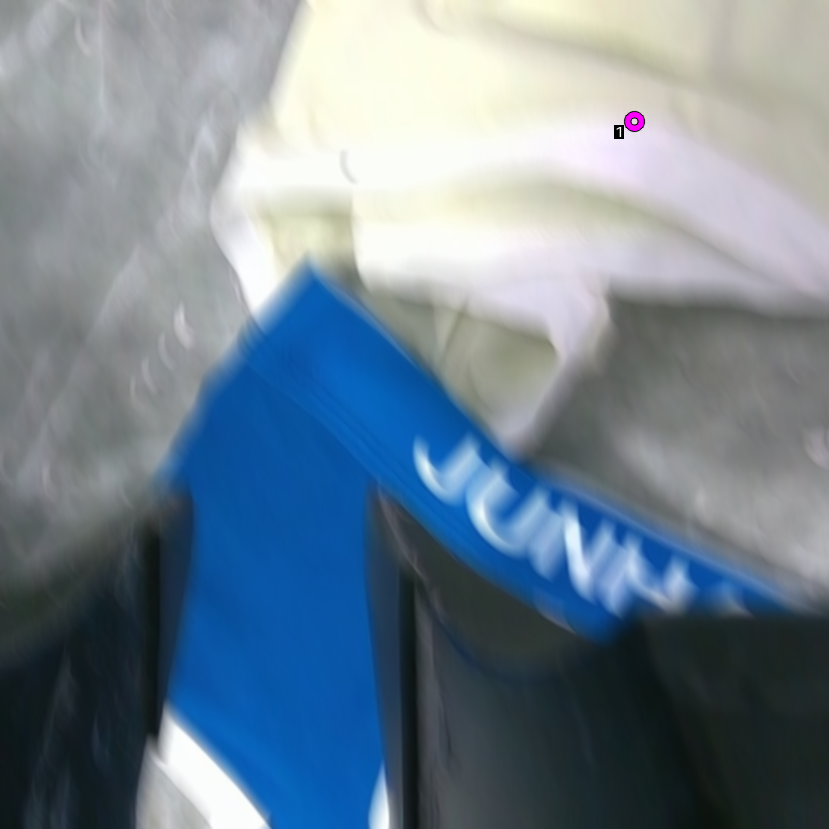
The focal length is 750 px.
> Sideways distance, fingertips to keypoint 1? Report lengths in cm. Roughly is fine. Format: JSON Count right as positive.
{"right_cm": 7}
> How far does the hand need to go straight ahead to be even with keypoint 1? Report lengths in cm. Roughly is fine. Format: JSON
{"result_cm": 5}
